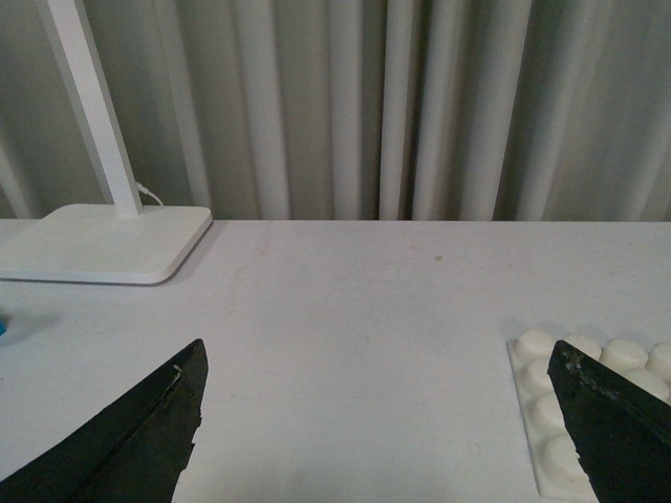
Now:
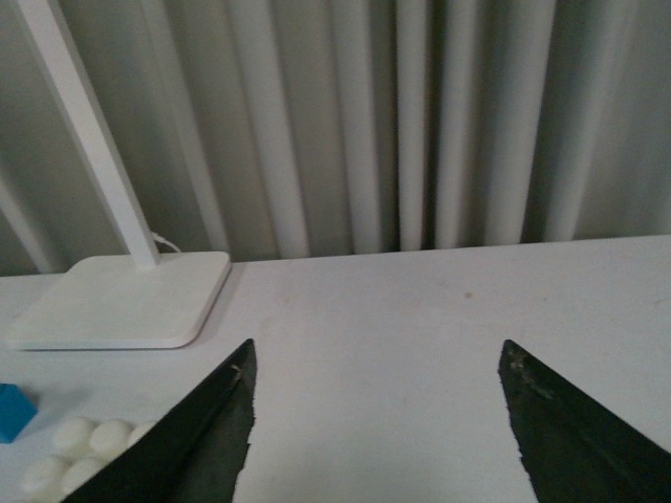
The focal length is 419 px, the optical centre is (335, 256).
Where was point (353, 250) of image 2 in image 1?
[333, 216]
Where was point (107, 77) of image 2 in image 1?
[104, 23]
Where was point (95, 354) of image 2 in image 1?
[69, 287]
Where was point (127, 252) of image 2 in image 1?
[110, 201]
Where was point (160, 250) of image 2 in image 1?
[144, 202]
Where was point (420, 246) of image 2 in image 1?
[398, 216]
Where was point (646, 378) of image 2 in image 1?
[596, 332]
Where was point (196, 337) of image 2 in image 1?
[172, 276]
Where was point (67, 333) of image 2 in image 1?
[43, 265]
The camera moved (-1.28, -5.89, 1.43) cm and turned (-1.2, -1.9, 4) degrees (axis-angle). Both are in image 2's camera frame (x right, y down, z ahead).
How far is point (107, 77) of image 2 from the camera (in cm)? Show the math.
Match in image 1: (104, 23)
Lens distortion: small
With the camera's turn undone = (104, 23) rotated by (1.2, 1.9, -4) degrees = (104, 32)
Parallax in y = 32 − 77 = -45 px
Pixels from centre = 32 − 256 = -224 px
Depth = (focal length × move down − pixels from centre × move ahead) ÷ parallax = (419 × (-5.89) − (-224) × 1.43) ÷ (-45) = (-2467.91 − (-320.32)) ÷ (-45) = -2147.59 ÷ (-45) = 47.7 cm
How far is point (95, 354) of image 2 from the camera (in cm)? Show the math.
Match in image 1: (69, 287)
Lens distortion: small
With the camera's turn undone = (69, 287) rotated by (1.2, 1.9, -4) degrees = (91, 295)
Parallax in y = 295 − 354 = -59 px
Pixels from centre = 295 − 256 = 39 px
Depth = (focal length × move down − pixels from centre × move ahead) ÷ parallax = (419 × (-5.89) − 39 × 1.43) ÷ (-59) = (-2467.91 − 55.77) ÷ (-59) = -2523.68 ÷ (-59) = 42.8 cm
